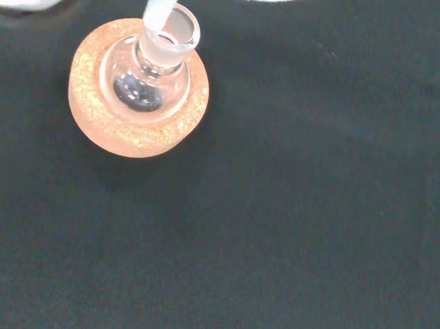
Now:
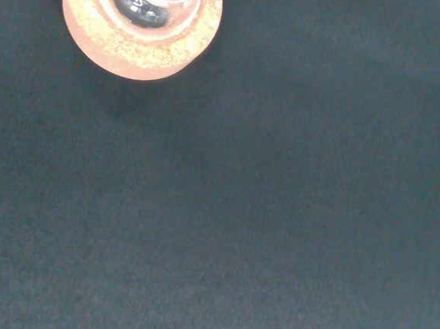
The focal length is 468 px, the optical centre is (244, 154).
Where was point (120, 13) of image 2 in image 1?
[120, 100]
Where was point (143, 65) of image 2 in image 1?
[139, 144]
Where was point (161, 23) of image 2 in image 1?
[155, 107]
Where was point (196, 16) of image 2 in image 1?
[185, 102]
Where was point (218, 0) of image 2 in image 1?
[205, 88]
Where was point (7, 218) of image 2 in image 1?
[8, 288]
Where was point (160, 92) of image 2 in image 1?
[153, 168]
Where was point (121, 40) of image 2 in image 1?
[119, 123]
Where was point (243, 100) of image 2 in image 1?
[229, 174]
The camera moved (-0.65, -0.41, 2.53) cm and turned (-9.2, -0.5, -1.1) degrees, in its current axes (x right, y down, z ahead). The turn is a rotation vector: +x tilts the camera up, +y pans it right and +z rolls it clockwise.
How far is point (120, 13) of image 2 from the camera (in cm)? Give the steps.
Match in image 1: (120, 100)
Lens distortion: small
Corrected for the turn = (120, 100) rotated by (9.2, 0.5, 1.1) degrees = (122, 20)
Disparity in y = 20 - 13 = 7 px, too small to triangulate
Estimated depth ≈ 22.7 cm
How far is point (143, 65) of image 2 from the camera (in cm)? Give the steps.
Match in image 1: (139, 144)
Lens distortion: small
Corrected for the turn = (139, 144) rotated by (9.2, 0.5, 1.1) degrees = (142, 66)
Disparity in x = 142 - 143 = -1 px, too small to triangulate
Estimated depth ≈ 23.6 cm
